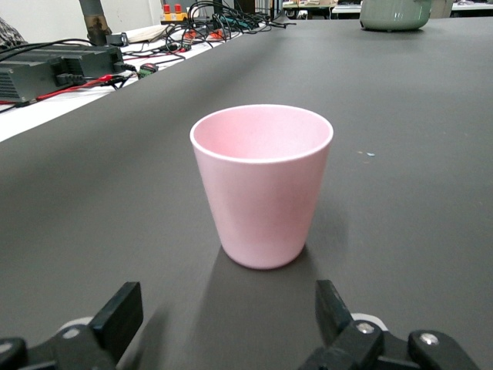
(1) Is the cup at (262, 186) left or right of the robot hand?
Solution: right
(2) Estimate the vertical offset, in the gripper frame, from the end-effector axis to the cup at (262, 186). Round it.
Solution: up by 7 cm
